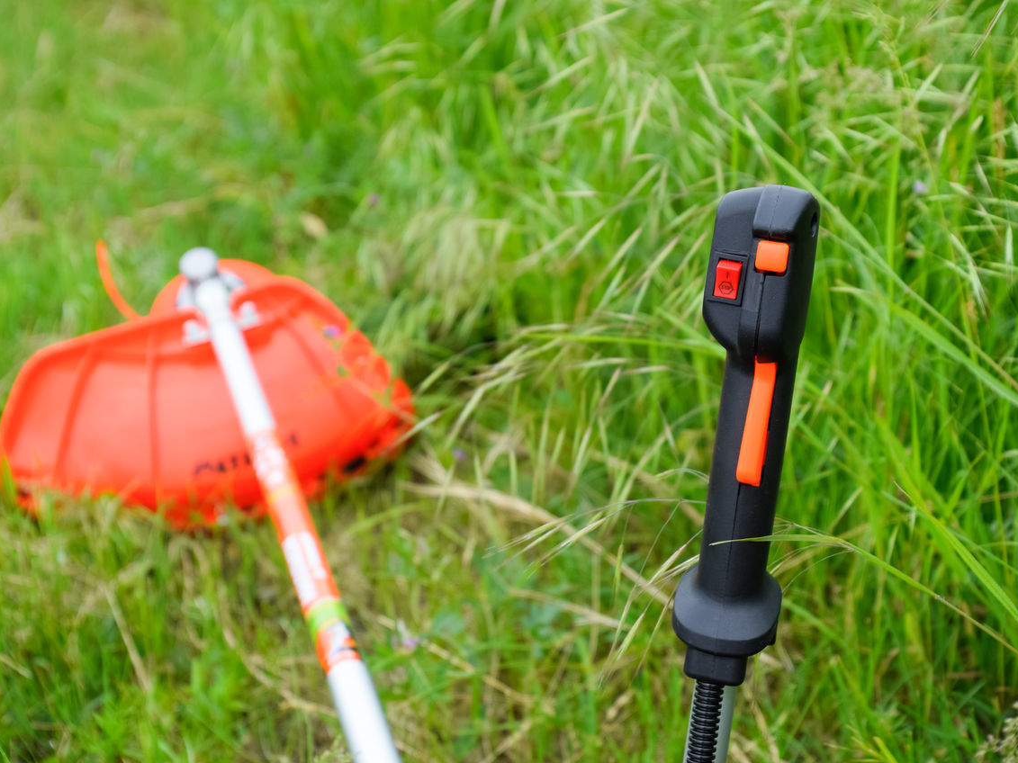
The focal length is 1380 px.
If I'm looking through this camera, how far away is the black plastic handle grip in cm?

The camera is 58 cm from the black plastic handle grip.

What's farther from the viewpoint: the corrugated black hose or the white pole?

The farther one is the white pole.

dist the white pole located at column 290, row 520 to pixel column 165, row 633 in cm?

About 13 cm.

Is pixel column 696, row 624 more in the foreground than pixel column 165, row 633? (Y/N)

Y

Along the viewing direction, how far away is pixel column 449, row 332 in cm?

Looks like 105 cm.

